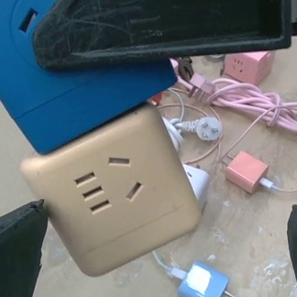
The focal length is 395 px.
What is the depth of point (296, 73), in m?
0.675
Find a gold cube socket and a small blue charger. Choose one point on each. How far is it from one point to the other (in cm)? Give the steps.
Gold cube socket: at (115, 192), depth ≈ 14.7 cm
Small blue charger: at (205, 286), depth ≈ 41.0 cm
Gap in the image plane ≈ 13.5 cm
Depth gap = 41.0 − 14.7 = 26.3 cm
Total distance = √(gap in the image plane² + depth gap²) = √(13.5² + 26.3²) = 29.6 cm
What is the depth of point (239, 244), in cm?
47.1
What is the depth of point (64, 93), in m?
0.136
